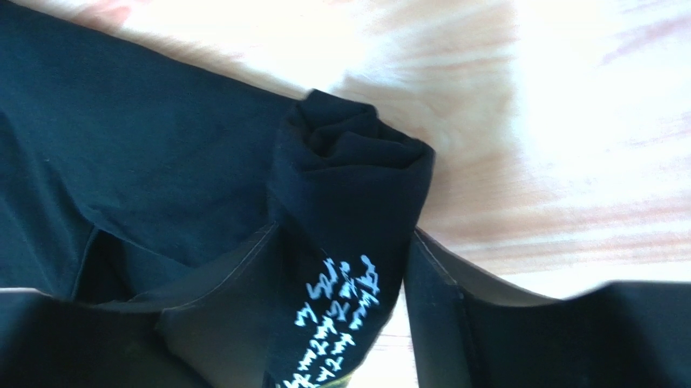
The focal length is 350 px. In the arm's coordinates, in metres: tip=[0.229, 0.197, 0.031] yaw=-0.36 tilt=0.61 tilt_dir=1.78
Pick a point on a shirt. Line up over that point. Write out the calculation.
Shirt: at (357, 174)
Going straight down, the gripper lands at: (339, 232)
Error right in the image ≈ 0.013 m
Error up in the image ≈ 0.033 m
Image right, in the arm's axes = (cos(yaw), sin(yaw)) = (cos(-0.36), sin(-0.36)) = (0.936, -0.352)
Image up, in the arm's axes = (-sin(yaw), cos(yaw)) = (0.352, 0.936)
Move = error right × image right + error up × image up = 0.013 × (0.936, -0.352) + 0.033 × (0.352, 0.936) = (0.024, 0.026) m
New position = tip + move = (0.229, 0.197) + (0.024, 0.026) = (0.253, 0.223) m
Distance to move = √(0.024² + 0.026²) = 0.035 m
Lined up before the move (within 0.02 m)? 0.035 ≥ 0.02, so no
